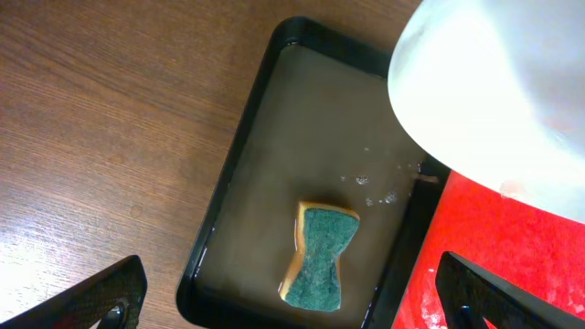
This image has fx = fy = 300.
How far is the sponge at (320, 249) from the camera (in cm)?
26.4
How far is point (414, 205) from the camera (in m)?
0.291
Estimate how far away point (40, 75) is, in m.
0.261
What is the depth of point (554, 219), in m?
0.318
